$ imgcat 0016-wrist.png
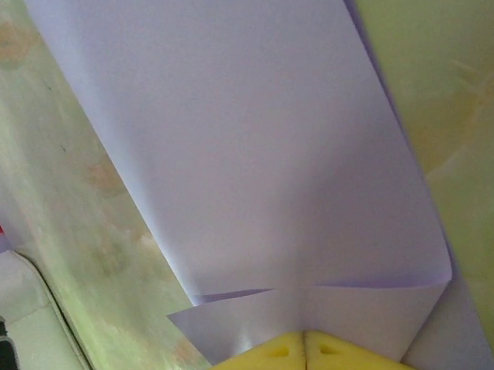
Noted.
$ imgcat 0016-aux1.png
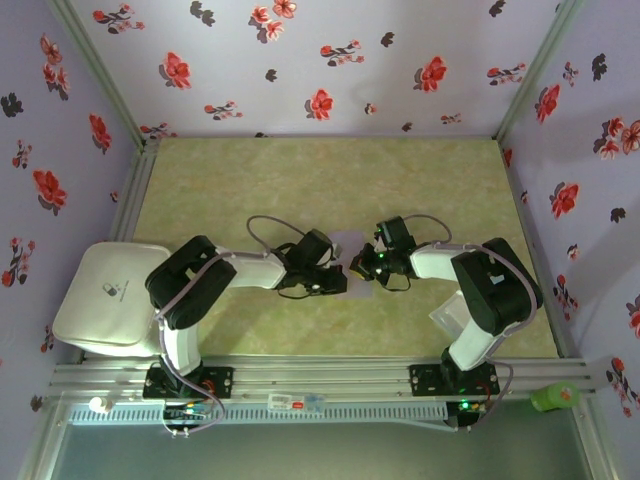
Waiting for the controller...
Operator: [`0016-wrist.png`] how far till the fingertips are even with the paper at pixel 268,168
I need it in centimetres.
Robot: Around 0.9 cm to go.
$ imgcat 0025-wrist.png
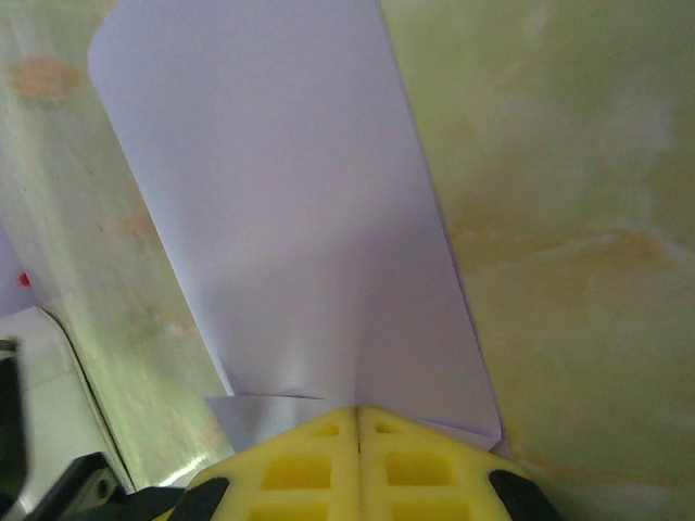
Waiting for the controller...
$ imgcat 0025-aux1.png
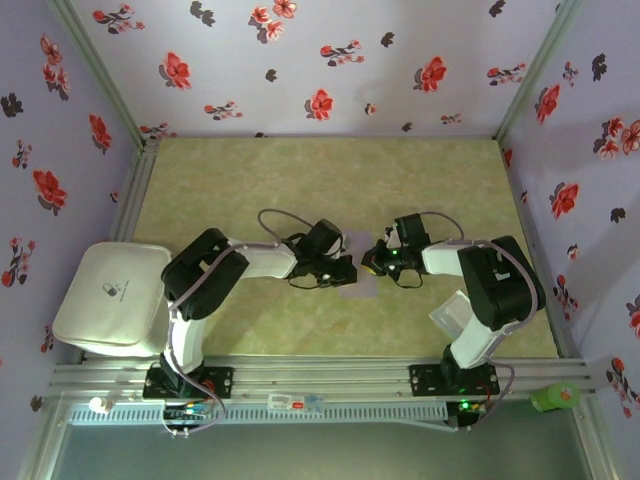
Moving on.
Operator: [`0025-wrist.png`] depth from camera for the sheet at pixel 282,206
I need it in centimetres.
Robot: It's 8.8 cm away.
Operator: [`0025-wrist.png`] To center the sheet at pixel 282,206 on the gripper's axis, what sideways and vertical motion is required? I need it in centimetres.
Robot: I'd say 1.6 cm left and 4.5 cm up.
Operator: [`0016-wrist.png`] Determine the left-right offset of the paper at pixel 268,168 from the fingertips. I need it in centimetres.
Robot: 0.9 cm left.
